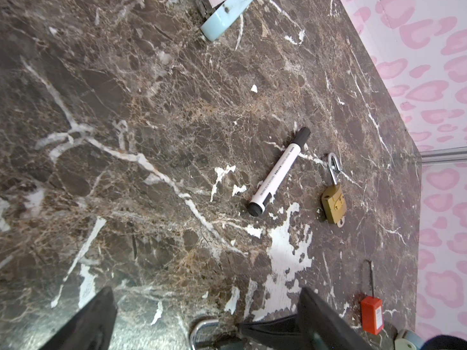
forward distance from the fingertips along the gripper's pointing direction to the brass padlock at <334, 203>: 20 centimetres.
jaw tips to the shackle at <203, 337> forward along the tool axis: 5 centimetres.
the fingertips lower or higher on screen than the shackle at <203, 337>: Higher.
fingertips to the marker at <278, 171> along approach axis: 16 centimetres.
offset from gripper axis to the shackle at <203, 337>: Right: 0 centimetres and down: 12 centimetres.
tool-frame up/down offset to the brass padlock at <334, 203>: Down: 8 centimetres.
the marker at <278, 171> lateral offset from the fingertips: Right: 9 centimetres.
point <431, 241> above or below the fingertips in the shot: Above.
